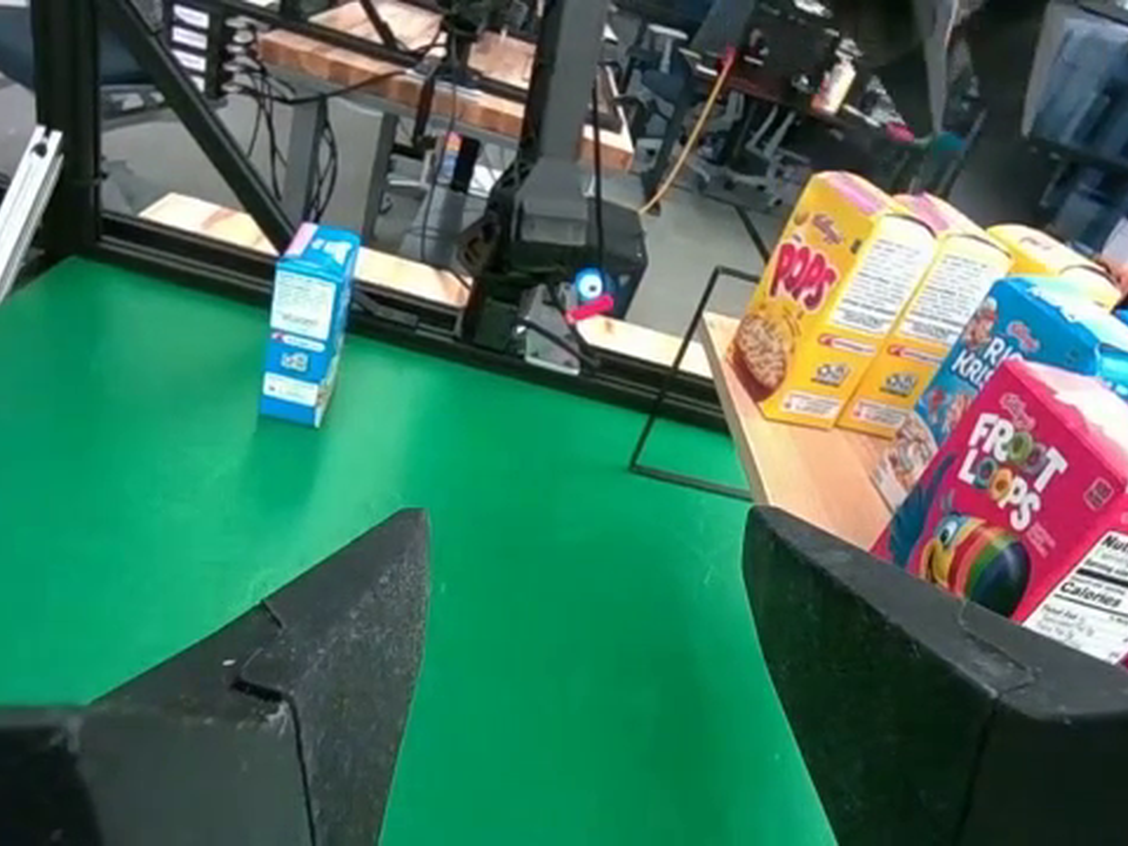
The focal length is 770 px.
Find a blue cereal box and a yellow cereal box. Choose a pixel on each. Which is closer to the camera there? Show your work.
Blue cereal box: pixel (316, 266), depth ≈ 48.1 cm
Yellow cereal box: pixel (854, 254), depth ≈ 39.3 cm
Depths: 39.3 < 48.1
Answer: yellow cereal box
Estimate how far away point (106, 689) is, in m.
0.348
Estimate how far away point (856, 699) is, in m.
0.078
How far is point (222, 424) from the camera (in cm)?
52.2
